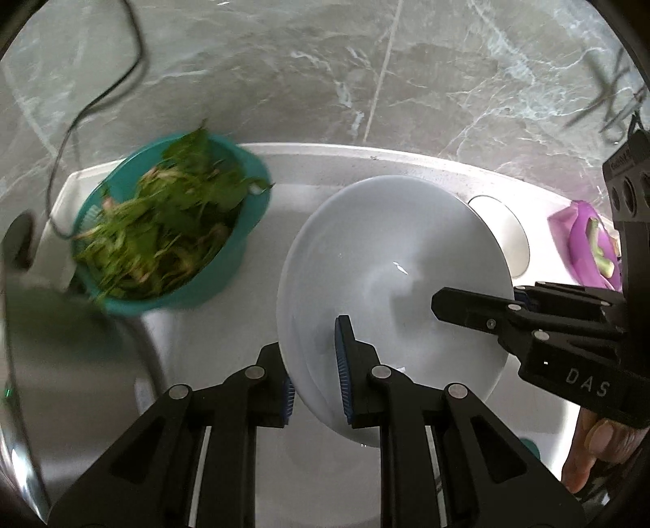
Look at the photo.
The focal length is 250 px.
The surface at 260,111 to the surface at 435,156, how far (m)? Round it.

roughly 0.26 m

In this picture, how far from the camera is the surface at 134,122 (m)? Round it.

roughly 0.26 m

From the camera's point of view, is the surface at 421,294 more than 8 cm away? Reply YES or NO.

YES

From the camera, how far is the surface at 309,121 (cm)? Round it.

roughly 29 cm

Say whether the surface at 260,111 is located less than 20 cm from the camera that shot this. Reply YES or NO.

NO

